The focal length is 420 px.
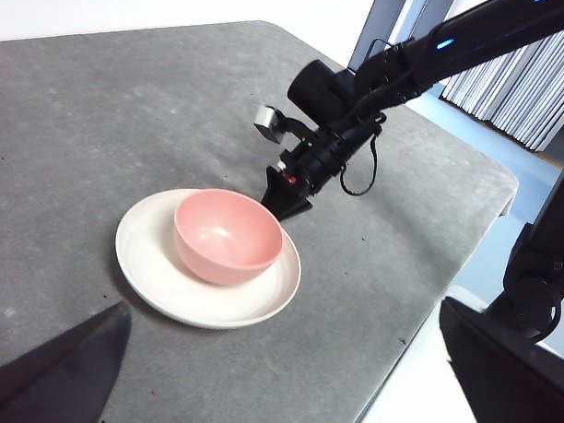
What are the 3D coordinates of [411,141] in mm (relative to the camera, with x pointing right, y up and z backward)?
(274, 148, -883)

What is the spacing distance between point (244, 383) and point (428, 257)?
0.346 m

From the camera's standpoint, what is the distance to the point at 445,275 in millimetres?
599

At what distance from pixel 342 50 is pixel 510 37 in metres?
1.331

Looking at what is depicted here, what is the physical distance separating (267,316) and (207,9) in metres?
0.852

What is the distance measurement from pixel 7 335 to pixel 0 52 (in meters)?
0.525

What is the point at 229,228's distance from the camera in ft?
1.653

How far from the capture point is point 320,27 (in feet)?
4.674

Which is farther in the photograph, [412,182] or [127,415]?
[412,182]

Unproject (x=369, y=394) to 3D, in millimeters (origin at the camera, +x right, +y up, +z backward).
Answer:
(88, -185, -423)

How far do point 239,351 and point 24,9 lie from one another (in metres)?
0.690

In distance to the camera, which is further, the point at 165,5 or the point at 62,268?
the point at 165,5

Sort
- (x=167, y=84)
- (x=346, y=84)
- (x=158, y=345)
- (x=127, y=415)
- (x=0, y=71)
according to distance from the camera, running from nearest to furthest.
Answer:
(x=127, y=415) < (x=158, y=345) < (x=346, y=84) < (x=0, y=71) < (x=167, y=84)

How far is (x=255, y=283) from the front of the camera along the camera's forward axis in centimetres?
47.9

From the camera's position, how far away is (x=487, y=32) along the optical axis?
1.332ft

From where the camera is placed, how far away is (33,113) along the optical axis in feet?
1.948

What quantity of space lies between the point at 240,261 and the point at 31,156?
0.979ft

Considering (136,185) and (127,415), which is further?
(136,185)

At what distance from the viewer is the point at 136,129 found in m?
0.636

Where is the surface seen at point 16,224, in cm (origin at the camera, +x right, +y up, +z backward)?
(-28.4, -1.4, -45.3)

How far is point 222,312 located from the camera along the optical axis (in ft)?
1.431

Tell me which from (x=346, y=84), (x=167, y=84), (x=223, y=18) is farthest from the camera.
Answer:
(x=223, y=18)

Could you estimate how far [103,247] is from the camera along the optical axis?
46.3 cm
